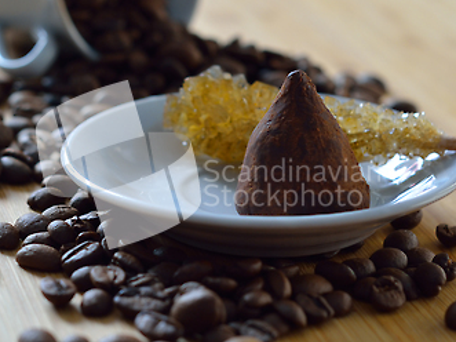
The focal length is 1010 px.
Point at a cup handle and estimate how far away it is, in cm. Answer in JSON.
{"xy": [25, 61], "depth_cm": 40.6}
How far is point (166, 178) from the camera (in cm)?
32.4
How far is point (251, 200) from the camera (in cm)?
28.5
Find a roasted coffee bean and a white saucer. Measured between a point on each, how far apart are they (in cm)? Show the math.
Roasted coffee bean: pixel (199, 310), depth ≈ 25.6 cm
White saucer: pixel (261, 230), depth ≈ 26.4 cm
Difference across the image ≈ 2.6 cm
Depth difference = 26.4 - 25.6 = 0.8 cm
Straight-line distance = √(difference across the image² + depth difference²) = √(2.6² + 0.8²) = 2.7 cm
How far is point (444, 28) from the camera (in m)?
0.53
